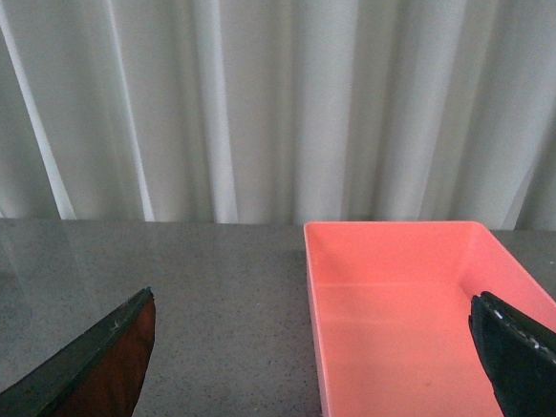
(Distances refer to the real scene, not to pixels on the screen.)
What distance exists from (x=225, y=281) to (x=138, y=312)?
0.49 meters

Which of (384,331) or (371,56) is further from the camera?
(371,56)

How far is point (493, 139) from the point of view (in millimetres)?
644

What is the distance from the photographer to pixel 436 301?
52.3 centimetres

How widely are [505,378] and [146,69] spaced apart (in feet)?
2.06

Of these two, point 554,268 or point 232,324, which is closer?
point 232,324

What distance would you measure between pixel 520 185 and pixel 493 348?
2.203 feet

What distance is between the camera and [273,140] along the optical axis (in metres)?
0.67

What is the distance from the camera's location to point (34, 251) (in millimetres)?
639

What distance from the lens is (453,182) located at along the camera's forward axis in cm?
71.2

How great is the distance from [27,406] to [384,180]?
2.249ft

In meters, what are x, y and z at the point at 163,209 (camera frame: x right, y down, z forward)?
(-0.218, 0.002, 0.723)

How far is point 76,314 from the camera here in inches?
19.96

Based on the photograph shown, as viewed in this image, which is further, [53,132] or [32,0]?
[53,132]

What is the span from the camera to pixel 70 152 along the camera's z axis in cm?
67.2

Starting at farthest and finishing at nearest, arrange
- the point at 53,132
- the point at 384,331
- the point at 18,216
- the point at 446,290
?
the point at 18,216 > the point at 53,132 > the point at 446,290 > the point at 384,331

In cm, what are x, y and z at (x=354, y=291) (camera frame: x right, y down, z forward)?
(11.0, 11.9, 54.2)

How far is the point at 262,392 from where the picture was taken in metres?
0.40

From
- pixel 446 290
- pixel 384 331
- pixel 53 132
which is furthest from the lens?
pixel 53 132

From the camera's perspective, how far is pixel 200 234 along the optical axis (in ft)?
2.27

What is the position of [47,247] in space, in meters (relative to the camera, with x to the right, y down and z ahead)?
(-0.399, 0.068, 0.647)

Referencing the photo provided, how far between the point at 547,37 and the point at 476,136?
171 mm

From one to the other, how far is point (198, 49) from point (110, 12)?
131mm
